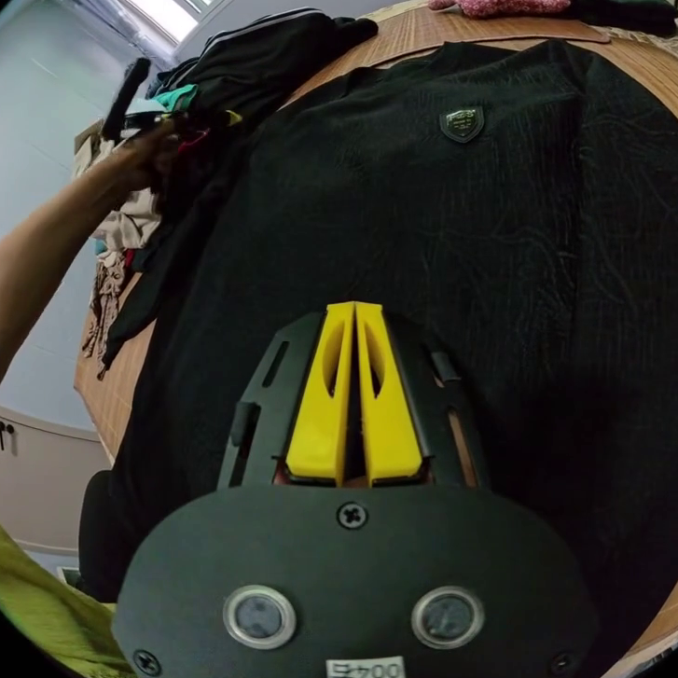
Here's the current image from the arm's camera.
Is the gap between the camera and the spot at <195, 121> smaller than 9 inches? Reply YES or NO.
NO
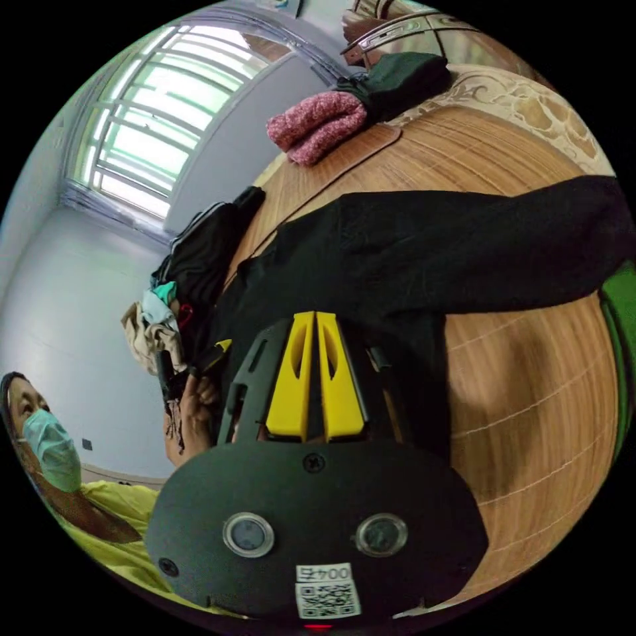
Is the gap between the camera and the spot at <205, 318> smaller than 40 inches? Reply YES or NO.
YES
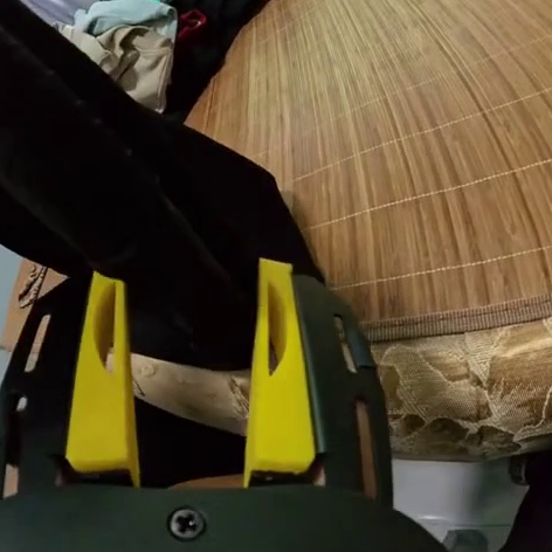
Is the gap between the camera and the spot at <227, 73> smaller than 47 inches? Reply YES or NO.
YES
